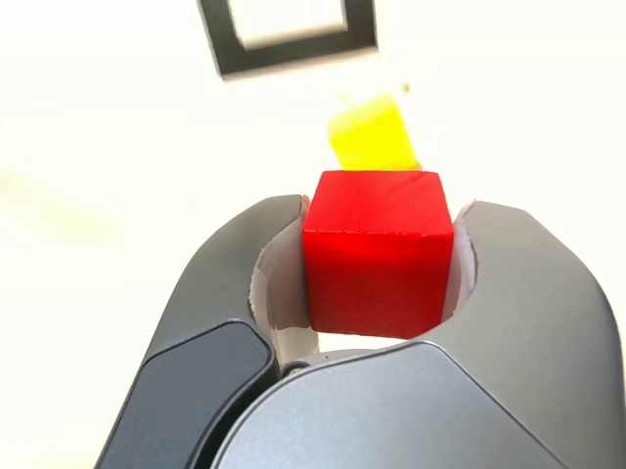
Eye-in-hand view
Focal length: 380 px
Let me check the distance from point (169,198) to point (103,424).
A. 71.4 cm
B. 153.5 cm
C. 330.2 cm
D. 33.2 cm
D

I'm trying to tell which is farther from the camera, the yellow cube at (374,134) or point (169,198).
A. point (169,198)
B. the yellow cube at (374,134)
A

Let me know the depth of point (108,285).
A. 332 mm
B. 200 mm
A

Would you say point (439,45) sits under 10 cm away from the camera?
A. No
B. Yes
A

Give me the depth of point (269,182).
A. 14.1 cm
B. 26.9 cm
B

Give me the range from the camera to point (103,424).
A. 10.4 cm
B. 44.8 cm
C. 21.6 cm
B

